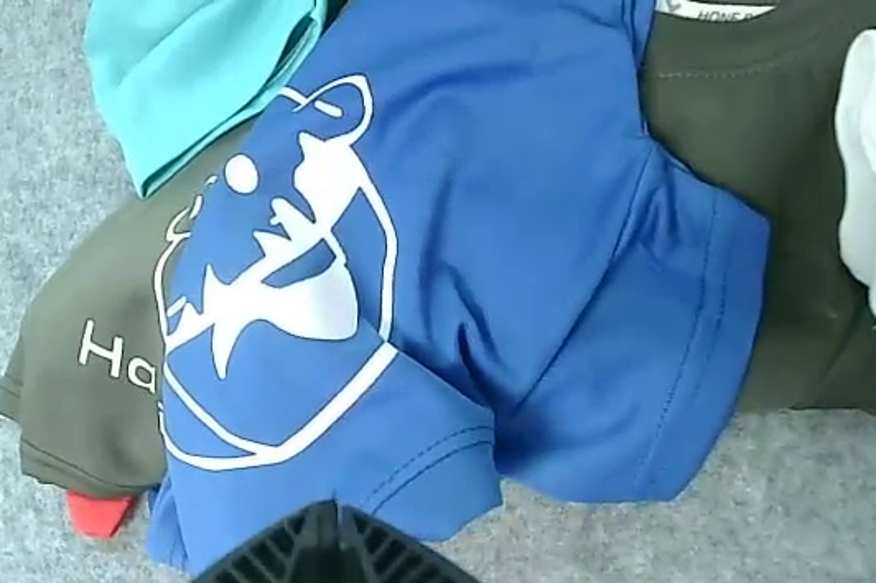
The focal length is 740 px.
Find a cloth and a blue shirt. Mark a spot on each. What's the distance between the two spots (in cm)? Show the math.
Cloth: at (871, 122), depth ≈ 21.2 cm
Blue shirt: at (451, 280), depth ≈ 24.0 cm
Gap across the image ≈ 12.4 cm
Depth gap = 24.0 - 21.2 = 2.8 cm
Distance = √(gap across the image² + depth gap²) = √(12.4² + 2.8²) = 12.7 cm
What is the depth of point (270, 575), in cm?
10.6
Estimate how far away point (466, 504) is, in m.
0.213
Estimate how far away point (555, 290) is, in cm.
23.5
